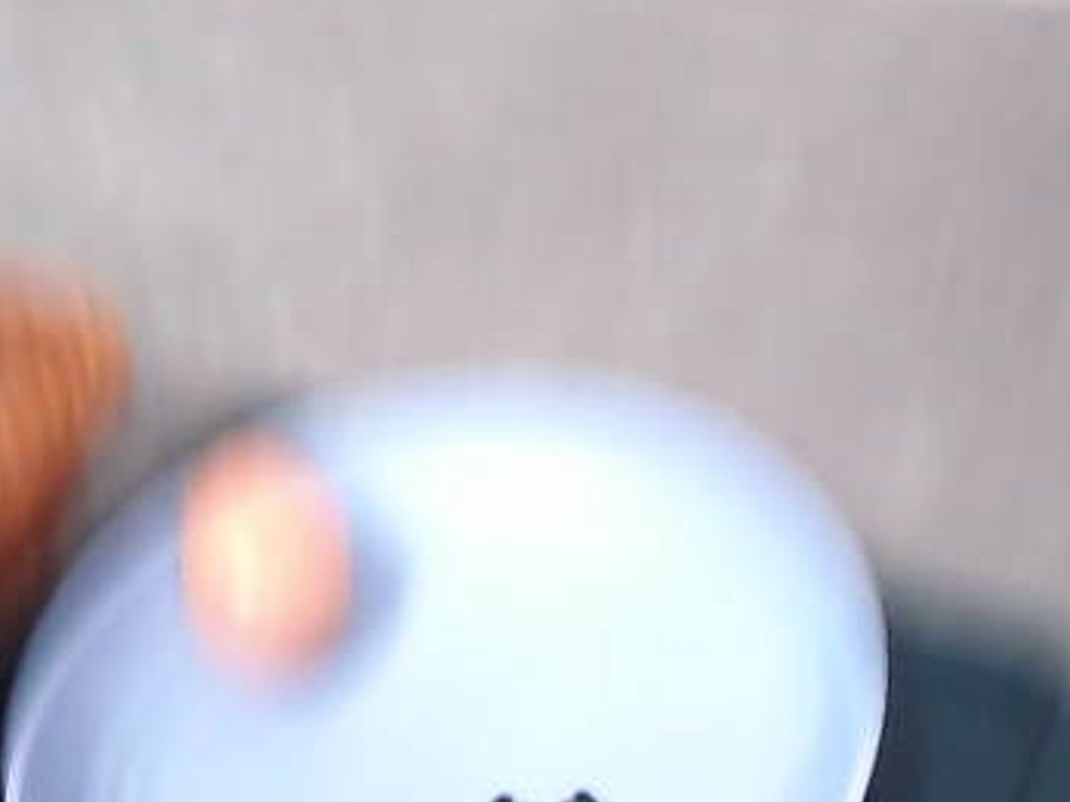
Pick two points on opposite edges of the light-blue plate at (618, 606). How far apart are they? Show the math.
Actual size: about 19.7 cm
Edge pixels: (11, 716), (870, 760)
Size in pixels = sqrt((870 - 11)^2 + (760 - 716)^2) = 860 px
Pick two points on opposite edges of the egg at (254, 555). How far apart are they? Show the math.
Actual size: about 4.3 cm
Edge pixels: (183, 555), (349, 555)
Size in pixels = 349 - 183 = 166 px
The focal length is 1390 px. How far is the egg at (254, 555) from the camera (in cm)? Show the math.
Depth = focal length * actual size / size in pixels = 1390 * 4.3 / 166 = 36.0 cm
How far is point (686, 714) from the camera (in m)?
0.34
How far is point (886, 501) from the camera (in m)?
0.40
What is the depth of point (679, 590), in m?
0.36
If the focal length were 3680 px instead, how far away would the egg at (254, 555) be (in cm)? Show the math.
Depth = focal length * actual size / size in pixels = 3680 * 4.3 / 166 = 95.3 cm
